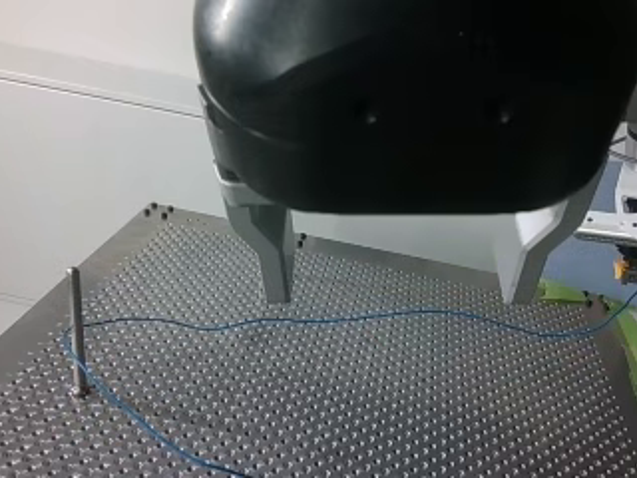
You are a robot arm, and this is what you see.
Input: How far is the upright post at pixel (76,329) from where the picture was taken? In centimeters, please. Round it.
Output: 63 centimeters or so.
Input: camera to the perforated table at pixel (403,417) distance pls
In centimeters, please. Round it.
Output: Somewhere near 70 centimeters.
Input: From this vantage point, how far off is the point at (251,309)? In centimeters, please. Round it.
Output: 85 centimeters or so.
